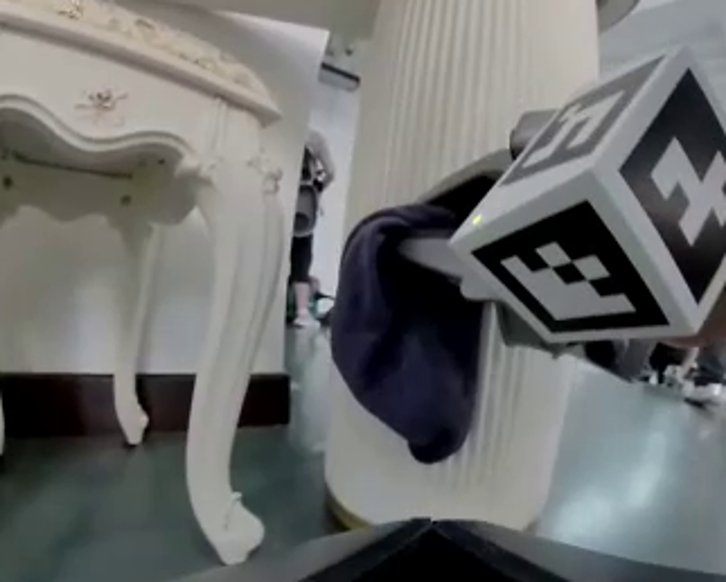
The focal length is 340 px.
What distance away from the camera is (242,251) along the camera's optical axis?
24.5cm

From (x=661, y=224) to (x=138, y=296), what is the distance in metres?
0.583

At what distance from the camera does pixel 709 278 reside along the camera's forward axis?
2.77 inches

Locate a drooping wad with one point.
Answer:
(406, 344)

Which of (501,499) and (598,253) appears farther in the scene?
(501,499)

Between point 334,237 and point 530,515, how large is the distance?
3.692m

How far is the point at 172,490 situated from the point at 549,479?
17.56 inches

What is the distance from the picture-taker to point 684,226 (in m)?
0.069

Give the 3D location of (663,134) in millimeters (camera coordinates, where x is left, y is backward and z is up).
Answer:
(-75, -66, 45)

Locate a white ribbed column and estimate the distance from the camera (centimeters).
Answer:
(467, 39), 26.5 centimeters

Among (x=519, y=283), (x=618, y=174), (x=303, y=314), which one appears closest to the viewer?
(x=618, y=174)

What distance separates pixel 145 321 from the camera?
0.523 meters

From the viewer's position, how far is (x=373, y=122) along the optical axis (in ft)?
1.044

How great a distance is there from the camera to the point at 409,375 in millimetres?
226

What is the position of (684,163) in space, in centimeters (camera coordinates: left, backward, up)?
(-8.4, -6.8, 3.9)

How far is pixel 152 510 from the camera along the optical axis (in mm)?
313

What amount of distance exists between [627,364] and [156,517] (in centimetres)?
45.9

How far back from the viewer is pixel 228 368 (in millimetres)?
248

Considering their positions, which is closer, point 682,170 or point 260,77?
point 682,170
